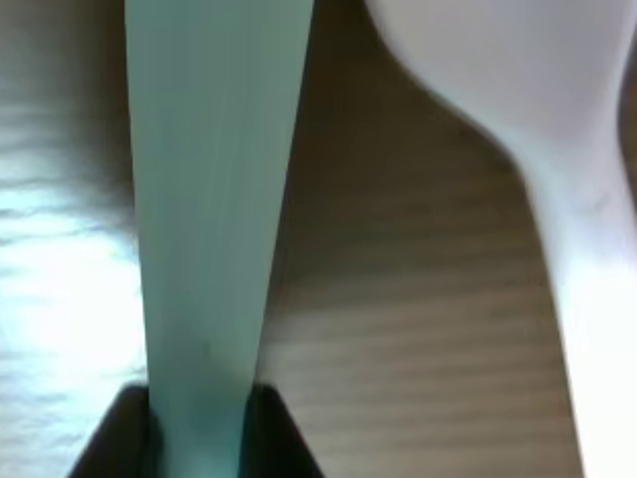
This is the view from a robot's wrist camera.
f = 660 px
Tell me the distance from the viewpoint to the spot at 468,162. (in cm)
11.1cm.
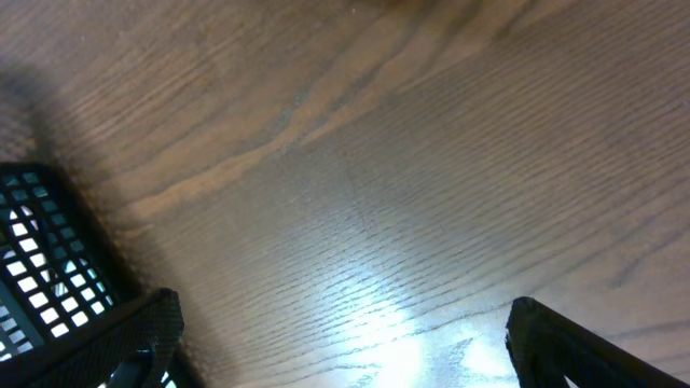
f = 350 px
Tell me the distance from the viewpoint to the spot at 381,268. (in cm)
25.7cm.
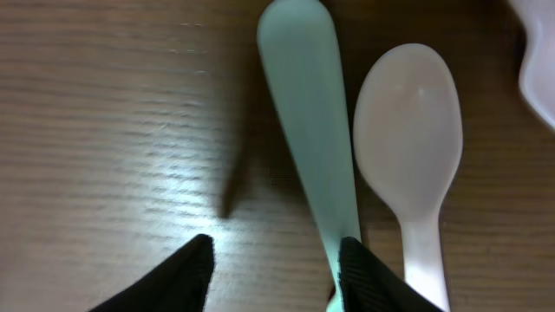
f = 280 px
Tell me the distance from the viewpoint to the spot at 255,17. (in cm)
8.5cm.
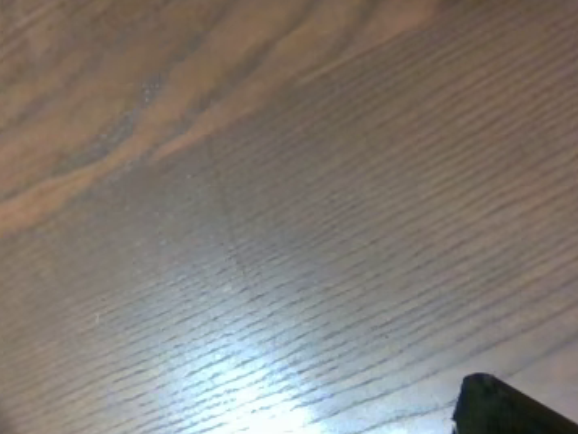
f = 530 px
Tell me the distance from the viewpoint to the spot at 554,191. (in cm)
24.4cm.
